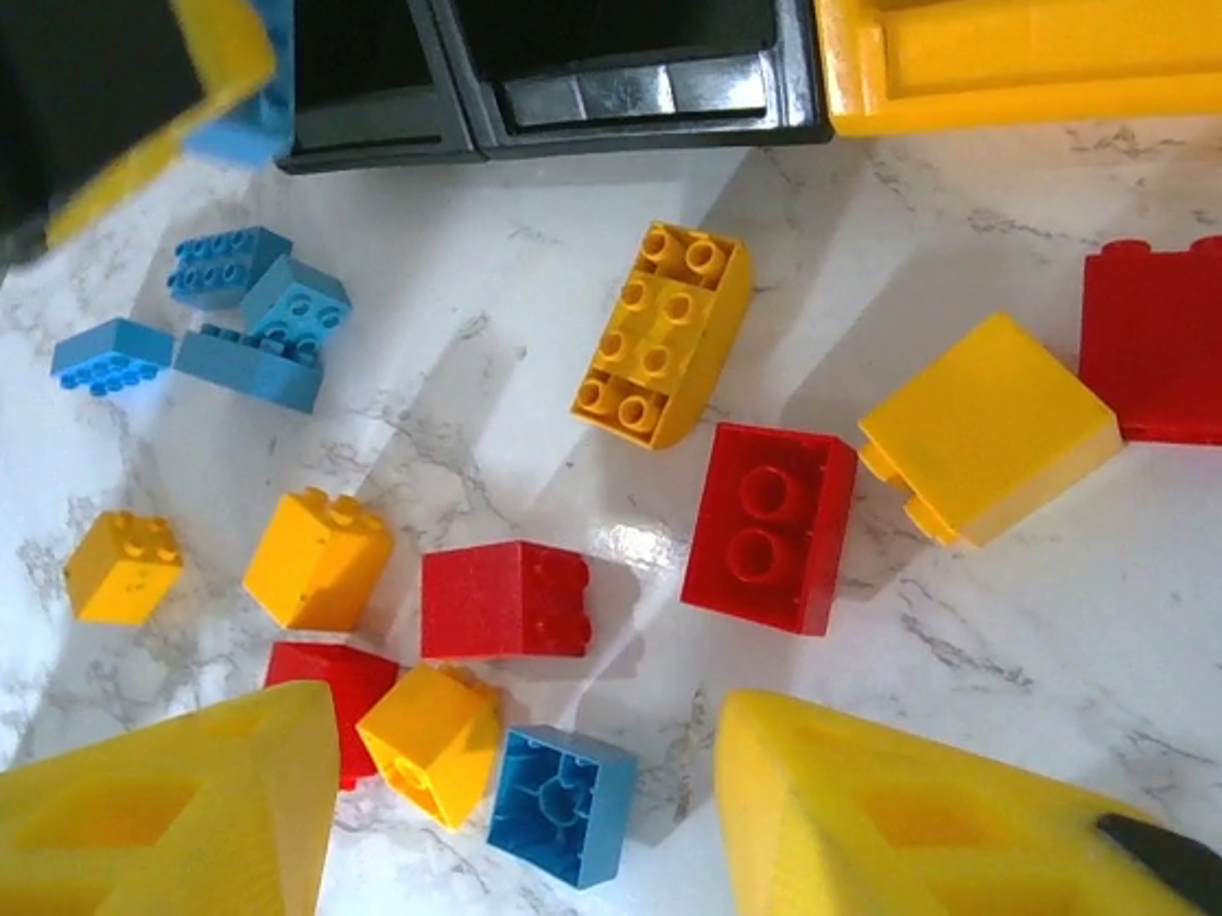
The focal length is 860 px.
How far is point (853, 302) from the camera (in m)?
0.236
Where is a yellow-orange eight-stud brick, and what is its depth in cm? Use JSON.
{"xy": [661, 333], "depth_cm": 24.7}
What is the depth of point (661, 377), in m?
0.241
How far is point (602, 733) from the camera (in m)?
0.248
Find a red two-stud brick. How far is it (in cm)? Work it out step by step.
Location: (768, 527)
Opposite edges: (753, 622), (788, 431)
Apparent size = √((788 - 753)² + (622 - 431)²) = 194 px
Actual size ≈ 4.8 cm
Distance = focal length · actual size / apparent size = 860 · 4.8 / 194 = 21.3 cm
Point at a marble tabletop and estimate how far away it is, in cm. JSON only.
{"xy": [1048, 674], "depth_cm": 18.8}
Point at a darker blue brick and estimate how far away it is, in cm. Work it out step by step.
Location: (556, 807)
Opposite edges: (495, 795), (628, 820)
Apparent size = √((628 - 495)² + (820 - 795)²) = 135 px
Actual size ≈ 3.7 cm
Distance = focal length · actual size / apparent size = 860 · 3.7 / 135 = 23.6 cm
